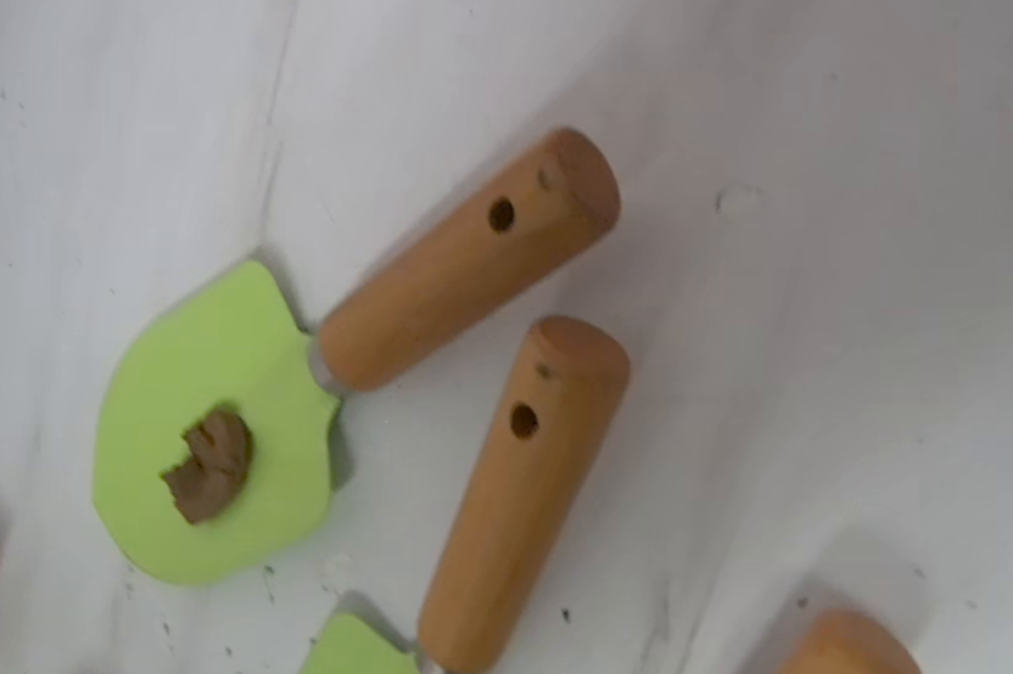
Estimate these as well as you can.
The wooden handle at (539, 212) is at a depth of 16 cm.
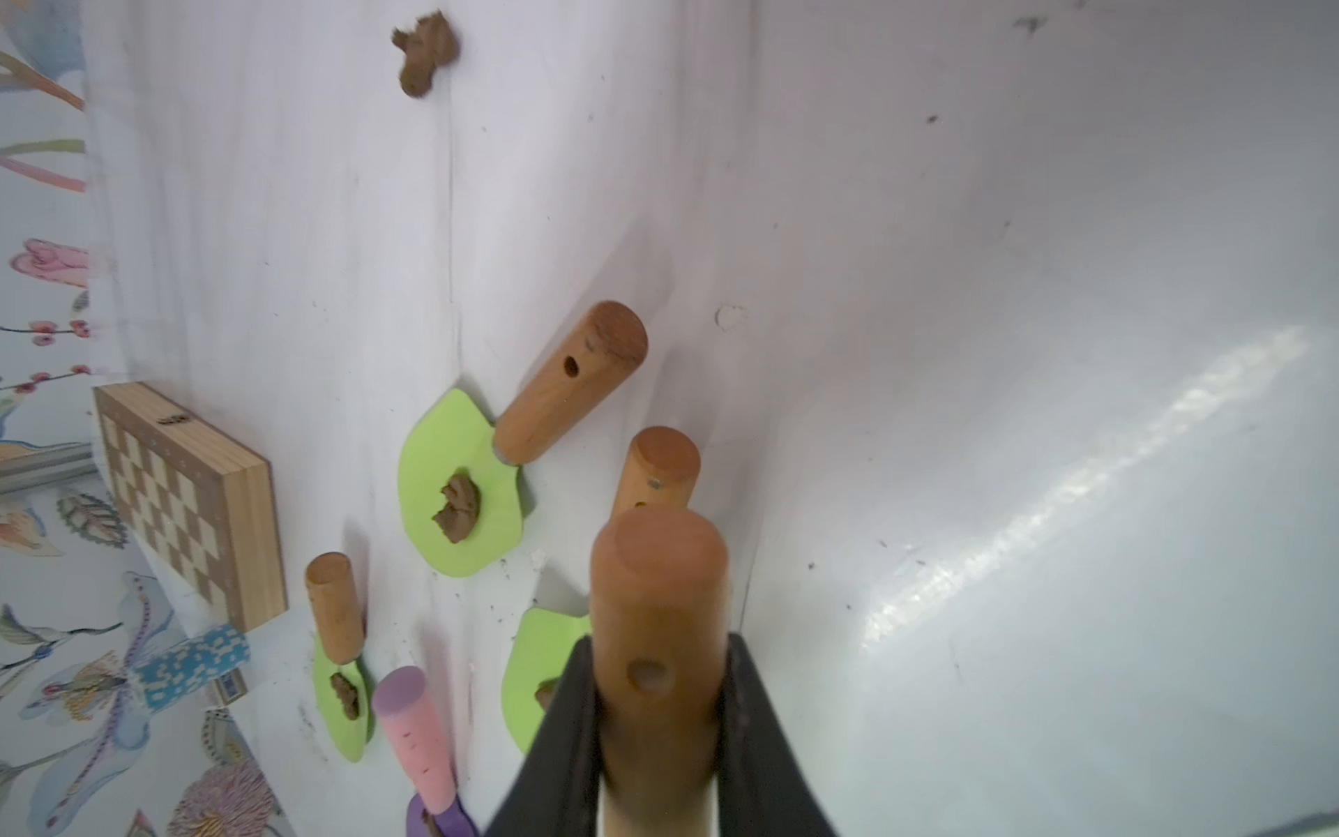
The wooden handle at (602, 353) is at a depth of 14 cm.
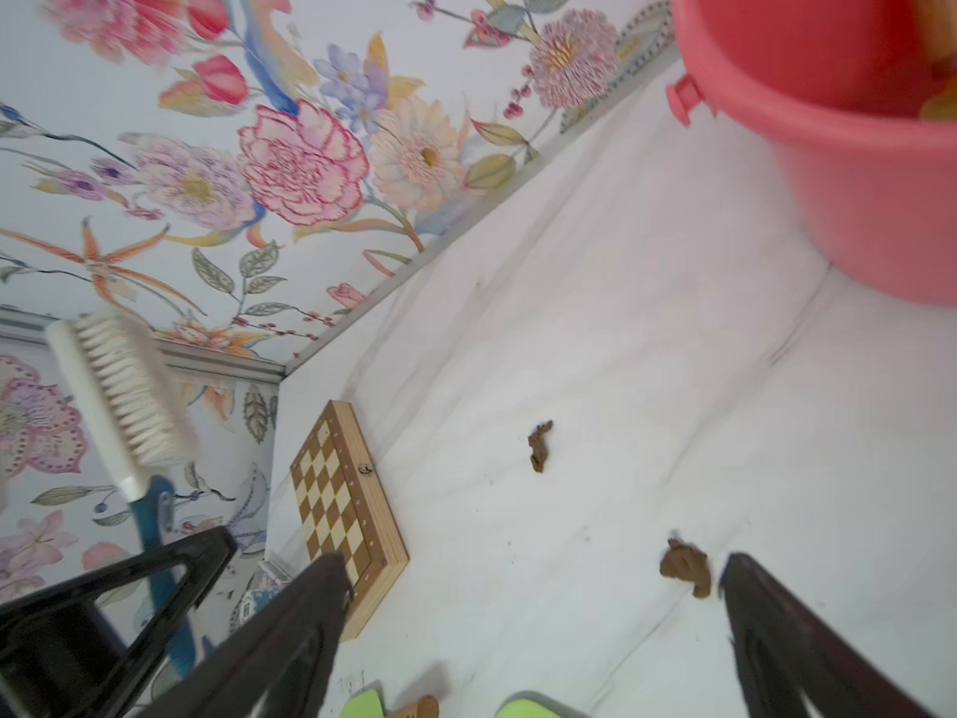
The wooden handle at (953, 39) is at a depth of 18 cm.
